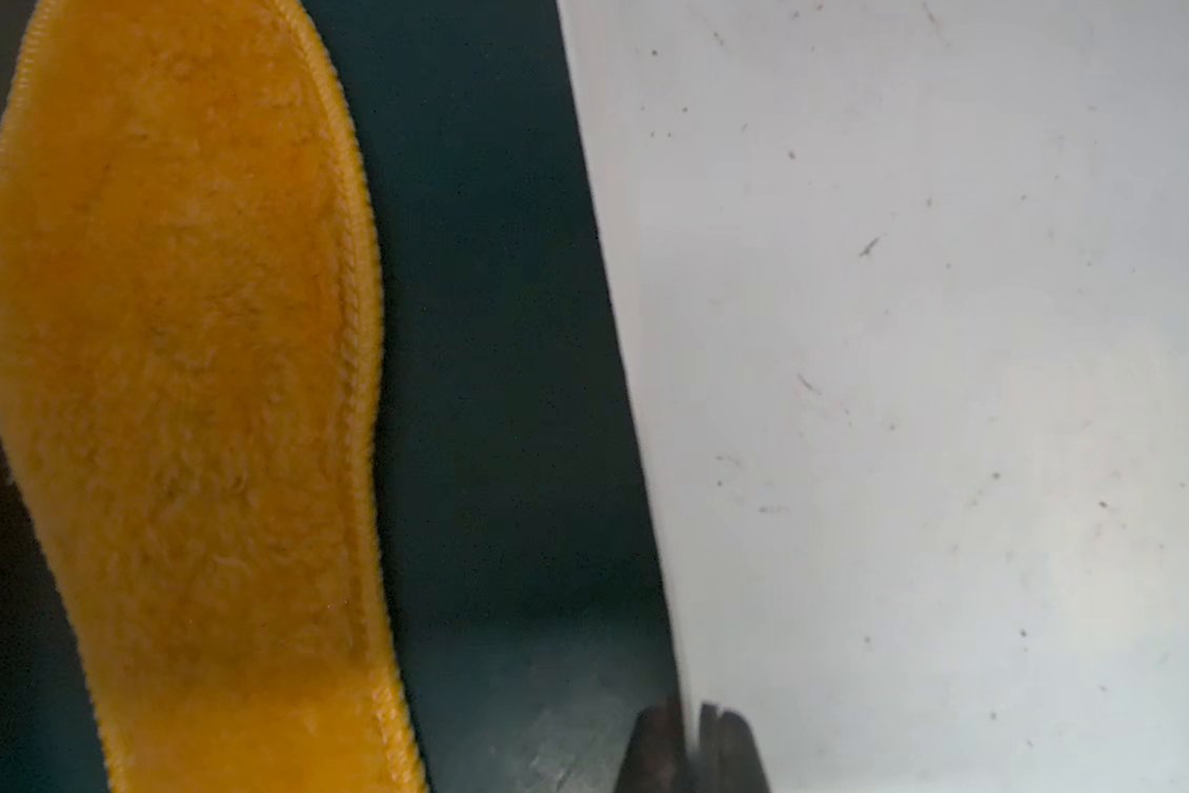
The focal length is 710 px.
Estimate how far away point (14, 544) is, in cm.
14.6
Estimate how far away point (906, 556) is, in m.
0.146
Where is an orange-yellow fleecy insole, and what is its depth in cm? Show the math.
Position in the image: (177, 306)
Edge pixels: (22, 492), (368, 450)
Size in the image = sqrt((368 - 22)**2 + (492 - 450)**2) = 349 px
Physical size ~ 6.8 cm
Distance = focal length * physical size / size in the image = 710 * 6.8 / 349 = 13.8 cm
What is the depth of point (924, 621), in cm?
14.5
